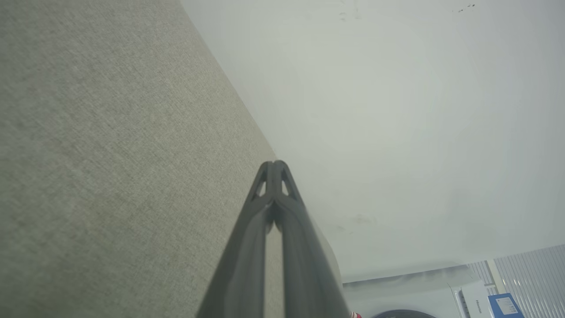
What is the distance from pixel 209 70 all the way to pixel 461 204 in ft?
3.159

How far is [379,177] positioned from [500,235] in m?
0.638

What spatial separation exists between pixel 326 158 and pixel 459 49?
441 millimetres

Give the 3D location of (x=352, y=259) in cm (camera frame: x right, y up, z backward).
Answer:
(33.6, -50.9, -101.9)

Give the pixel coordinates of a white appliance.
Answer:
[470,300]

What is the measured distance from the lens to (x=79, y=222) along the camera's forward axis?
0.123 m

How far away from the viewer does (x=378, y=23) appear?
19.25 inches

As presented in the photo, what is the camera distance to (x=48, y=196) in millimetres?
113

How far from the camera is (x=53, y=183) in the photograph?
11.7 centimetres

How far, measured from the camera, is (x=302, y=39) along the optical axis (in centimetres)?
51.7

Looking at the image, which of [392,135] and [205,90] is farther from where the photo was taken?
[392,135]

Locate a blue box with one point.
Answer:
[506,305]

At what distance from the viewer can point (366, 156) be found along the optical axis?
69.7cm

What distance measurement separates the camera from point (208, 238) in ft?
0.674

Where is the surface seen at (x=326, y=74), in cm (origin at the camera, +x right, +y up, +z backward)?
(11.7, 19.9, -56.0)

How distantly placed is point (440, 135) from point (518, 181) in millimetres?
385

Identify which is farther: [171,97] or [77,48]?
[171,97]

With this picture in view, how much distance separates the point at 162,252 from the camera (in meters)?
0.162
